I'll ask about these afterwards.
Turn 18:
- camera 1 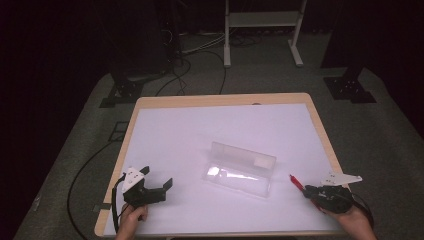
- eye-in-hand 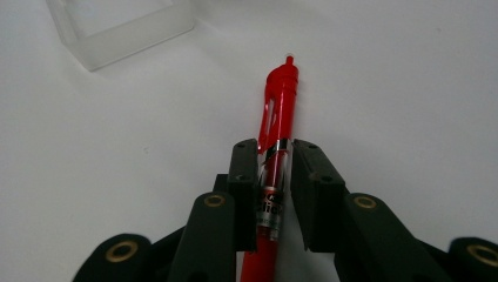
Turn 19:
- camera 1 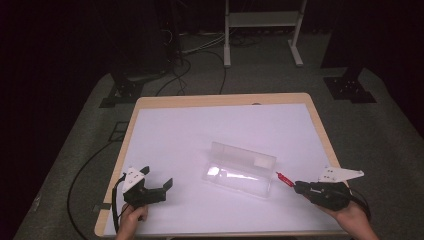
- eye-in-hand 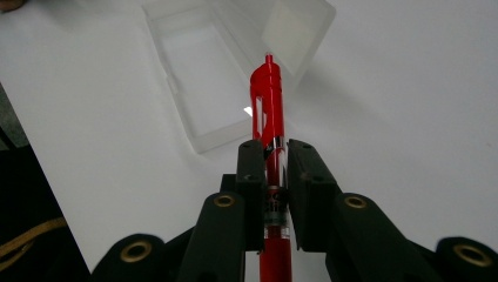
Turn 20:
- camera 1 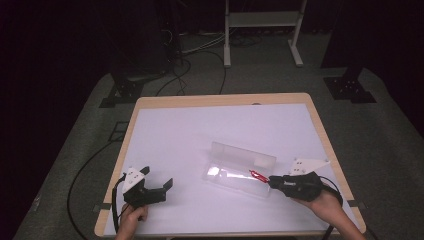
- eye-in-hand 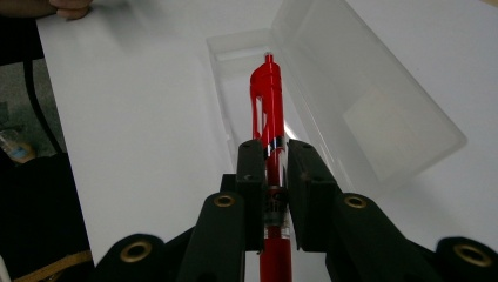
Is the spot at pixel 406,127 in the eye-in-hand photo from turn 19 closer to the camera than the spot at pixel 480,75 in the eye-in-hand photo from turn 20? Yep.
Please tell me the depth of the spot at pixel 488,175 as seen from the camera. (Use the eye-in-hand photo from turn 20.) 7.6 inches.
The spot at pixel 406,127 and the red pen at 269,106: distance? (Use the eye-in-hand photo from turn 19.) 5.6 inches.
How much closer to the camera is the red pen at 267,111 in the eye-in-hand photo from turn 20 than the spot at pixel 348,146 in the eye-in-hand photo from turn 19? 3.3 inches.
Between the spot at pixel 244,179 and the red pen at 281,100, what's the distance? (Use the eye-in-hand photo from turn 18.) 1.8 inches.
